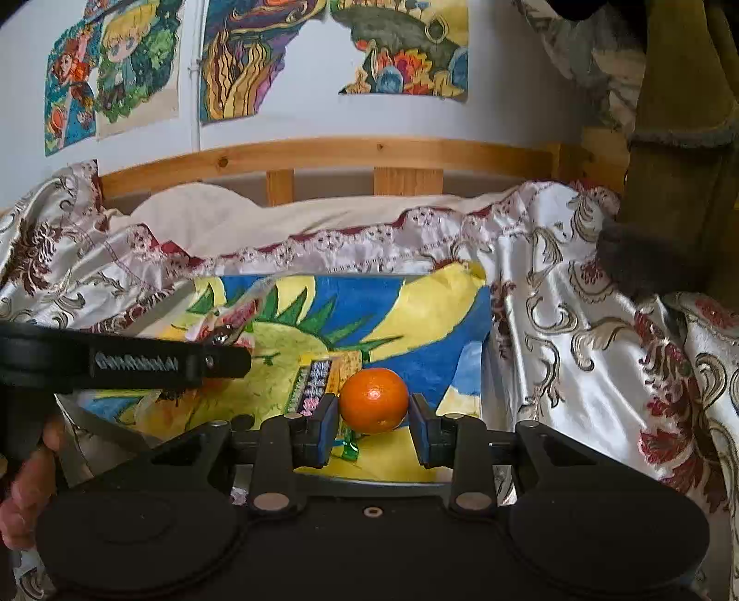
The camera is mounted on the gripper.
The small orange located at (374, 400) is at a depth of 13.6 cm.
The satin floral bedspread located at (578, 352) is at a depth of 25.8 cm.
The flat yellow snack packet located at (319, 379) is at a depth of 24.5 cm.
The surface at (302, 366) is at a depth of 26.1 cm.
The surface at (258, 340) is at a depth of 32.3 cm.
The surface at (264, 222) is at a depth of 51.4 cm.
